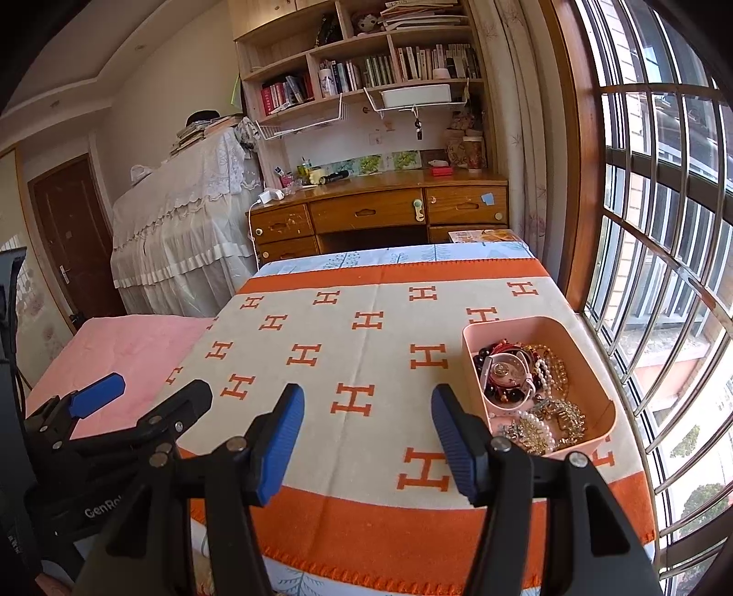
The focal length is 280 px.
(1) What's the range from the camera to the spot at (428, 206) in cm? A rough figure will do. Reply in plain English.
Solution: The camera is 103 cm from the spot at (428, 206).
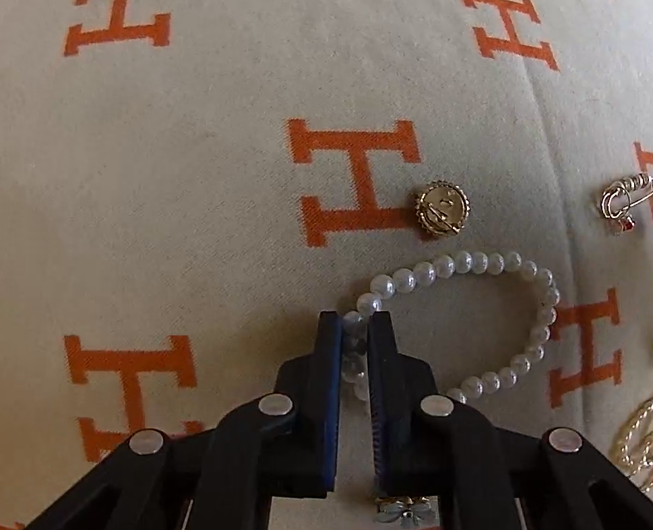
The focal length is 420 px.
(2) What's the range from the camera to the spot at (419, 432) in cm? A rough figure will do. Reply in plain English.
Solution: The camera is 8 cm from the spot at (419, 432).
